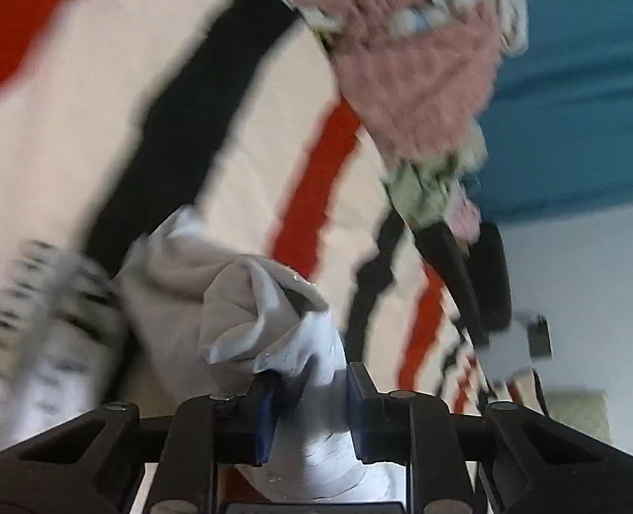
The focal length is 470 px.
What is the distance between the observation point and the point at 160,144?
328 millimetres

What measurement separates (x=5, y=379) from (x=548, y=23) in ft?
6.11

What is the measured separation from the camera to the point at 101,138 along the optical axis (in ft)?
0.90

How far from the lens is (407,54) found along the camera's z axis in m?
1.07

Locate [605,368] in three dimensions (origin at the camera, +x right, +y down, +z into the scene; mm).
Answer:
(1133, 431, 1540)

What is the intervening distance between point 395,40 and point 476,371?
924mm

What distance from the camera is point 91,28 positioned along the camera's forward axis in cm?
27.4

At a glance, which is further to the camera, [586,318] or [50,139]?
[586,318]

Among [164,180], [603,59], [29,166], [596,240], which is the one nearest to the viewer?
[29,166]

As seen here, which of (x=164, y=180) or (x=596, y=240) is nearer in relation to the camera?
(x=164, y=180)

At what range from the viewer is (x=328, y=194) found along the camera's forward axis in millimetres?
606

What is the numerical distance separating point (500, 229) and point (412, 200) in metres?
0.98

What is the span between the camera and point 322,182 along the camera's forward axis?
0.59 meters

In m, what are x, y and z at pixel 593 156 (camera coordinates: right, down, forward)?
(1.258, -0.462, 1.827)

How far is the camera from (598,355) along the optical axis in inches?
62.52

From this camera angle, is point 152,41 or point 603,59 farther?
point 603,59

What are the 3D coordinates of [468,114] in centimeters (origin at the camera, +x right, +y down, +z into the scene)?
(44.5, -41.8, 127.9)

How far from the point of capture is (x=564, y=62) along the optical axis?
5.057 feet

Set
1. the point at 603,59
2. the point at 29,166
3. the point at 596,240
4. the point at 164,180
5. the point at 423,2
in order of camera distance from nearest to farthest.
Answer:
the point at 29,166
the point at 164,180
the point at 423,2
the point at 603,59
the point at 596,240

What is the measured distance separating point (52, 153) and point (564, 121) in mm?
1995

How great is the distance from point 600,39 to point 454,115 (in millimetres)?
852

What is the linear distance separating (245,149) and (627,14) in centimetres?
172.7

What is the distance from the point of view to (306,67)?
57.5 cm
